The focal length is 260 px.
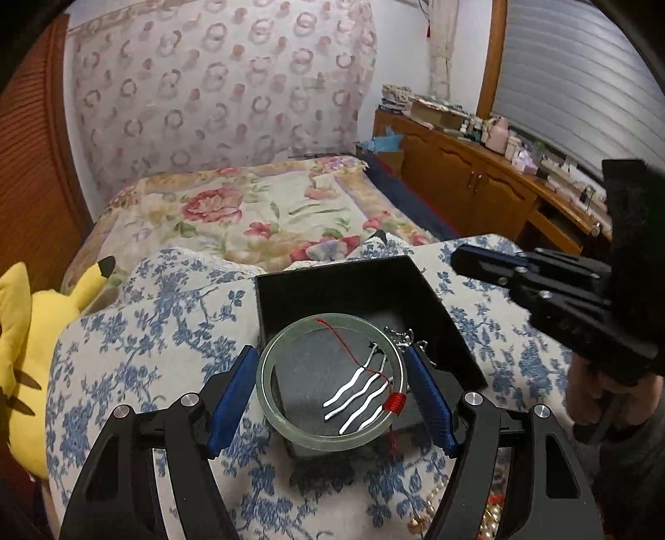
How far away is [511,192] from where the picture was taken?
101.7cm

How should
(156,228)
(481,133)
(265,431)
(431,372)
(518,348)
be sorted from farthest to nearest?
(481,133)
(156,228)
(518,348)
(265,431)
(431,372)

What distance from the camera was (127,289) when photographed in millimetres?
460

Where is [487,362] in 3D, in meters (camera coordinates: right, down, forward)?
(0.150, 0.077, 0.206)

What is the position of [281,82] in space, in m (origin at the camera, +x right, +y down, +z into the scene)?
(-0.367, -1.443, 1.403)

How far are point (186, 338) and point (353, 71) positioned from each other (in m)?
2.124

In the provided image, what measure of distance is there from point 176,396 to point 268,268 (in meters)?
0.500

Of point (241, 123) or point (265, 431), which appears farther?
point (241, 123)

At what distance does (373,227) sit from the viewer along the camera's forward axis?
32.48 inches

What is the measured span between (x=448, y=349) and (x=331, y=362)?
0.296ft

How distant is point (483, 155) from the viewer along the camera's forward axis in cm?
110.4

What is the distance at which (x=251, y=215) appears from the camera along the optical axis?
0.851 m

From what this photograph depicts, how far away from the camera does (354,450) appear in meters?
0.151

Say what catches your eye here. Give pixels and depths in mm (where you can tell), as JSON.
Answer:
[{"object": "open black box", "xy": [333, 285], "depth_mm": 206}, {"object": "pale green jade bangle", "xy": [265, 389]}, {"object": "flowered blanket", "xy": [266, 207], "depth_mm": 899}, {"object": "wooden cabinet", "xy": [466, 174], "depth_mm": 1256}, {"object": "silver chain", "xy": [398, 335]}, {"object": "blue floral cloth", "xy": [145, 332], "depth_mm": 195}]

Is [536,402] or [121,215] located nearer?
[536,402]

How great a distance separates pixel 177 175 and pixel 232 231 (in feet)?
2.104

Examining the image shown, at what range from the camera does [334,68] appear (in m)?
1.420

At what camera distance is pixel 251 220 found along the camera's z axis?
0.826m
